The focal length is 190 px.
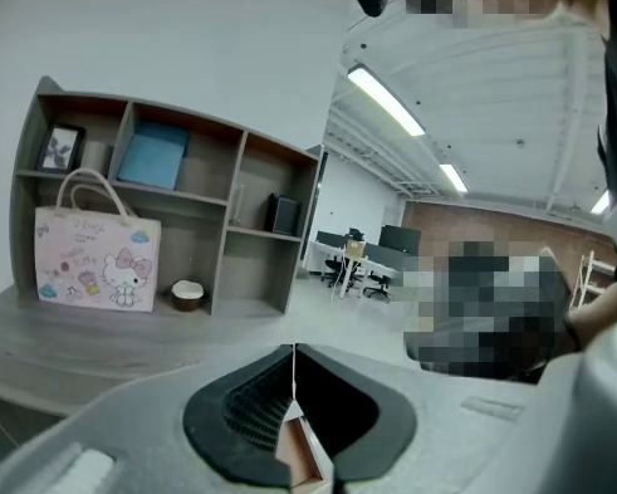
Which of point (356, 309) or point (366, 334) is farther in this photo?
point (356, 309)

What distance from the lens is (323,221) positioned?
3.924m

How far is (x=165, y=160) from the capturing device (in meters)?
0.419

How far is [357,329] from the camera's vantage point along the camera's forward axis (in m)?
2.068

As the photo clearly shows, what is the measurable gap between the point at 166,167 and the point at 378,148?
347.8 cm

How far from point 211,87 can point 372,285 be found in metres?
4.101

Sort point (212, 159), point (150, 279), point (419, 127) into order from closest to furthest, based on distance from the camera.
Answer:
point (150, 279) → point (212, 159) → point (419, 127)

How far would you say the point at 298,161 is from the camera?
64.7cm

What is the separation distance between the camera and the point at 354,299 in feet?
10.227

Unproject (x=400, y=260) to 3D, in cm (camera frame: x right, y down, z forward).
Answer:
(118.8, 17.3, 233.7)

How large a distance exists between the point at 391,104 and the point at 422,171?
2599mm

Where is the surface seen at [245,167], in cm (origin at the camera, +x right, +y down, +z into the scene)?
(-21.0, -27.0, 59.8)

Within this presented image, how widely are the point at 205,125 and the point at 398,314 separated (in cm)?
324.7

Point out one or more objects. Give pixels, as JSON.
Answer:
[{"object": "drawer", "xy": [300, 464]}]

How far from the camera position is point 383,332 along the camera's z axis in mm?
2136

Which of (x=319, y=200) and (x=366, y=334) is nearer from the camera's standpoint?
(x=366, y=334)

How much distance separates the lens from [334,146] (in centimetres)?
340.9

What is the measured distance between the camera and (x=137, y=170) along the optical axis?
36.7cm
